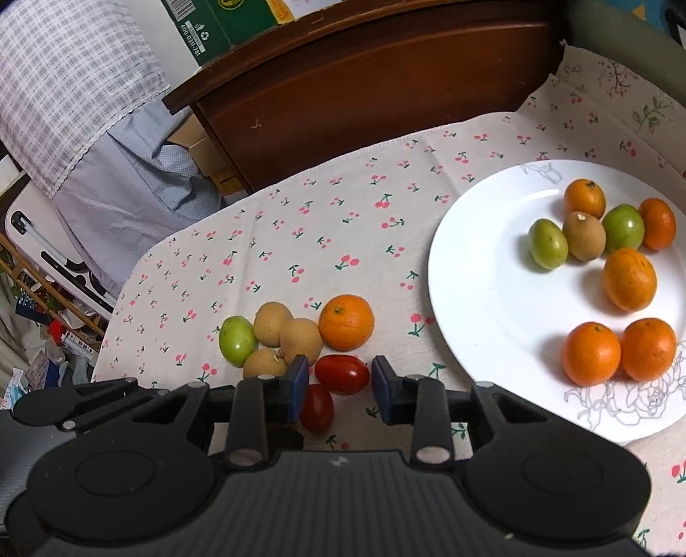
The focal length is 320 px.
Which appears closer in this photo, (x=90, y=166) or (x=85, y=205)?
(x=90, y=166)

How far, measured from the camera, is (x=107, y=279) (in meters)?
0.633

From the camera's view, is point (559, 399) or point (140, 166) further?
point (140, 166)

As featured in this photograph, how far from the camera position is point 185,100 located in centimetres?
30.9

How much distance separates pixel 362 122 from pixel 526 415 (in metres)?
0.349

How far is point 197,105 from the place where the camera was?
328 millimetres

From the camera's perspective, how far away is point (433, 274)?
0.584 ft

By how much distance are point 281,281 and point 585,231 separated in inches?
8.50

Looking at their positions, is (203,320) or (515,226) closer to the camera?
(515,226)

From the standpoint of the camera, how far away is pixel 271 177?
413 millimetres

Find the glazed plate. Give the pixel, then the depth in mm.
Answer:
(480, 300), 162 mm

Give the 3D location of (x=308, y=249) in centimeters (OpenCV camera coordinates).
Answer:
(-2.4, -3.2, 26.0)

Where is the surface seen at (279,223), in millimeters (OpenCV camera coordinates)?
(-56, -61, 298)

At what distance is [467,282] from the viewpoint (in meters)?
0.172

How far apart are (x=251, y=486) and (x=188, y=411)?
33mm

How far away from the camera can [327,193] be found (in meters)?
0.298

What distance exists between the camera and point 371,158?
30.8 cm

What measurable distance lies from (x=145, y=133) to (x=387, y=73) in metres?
0.461
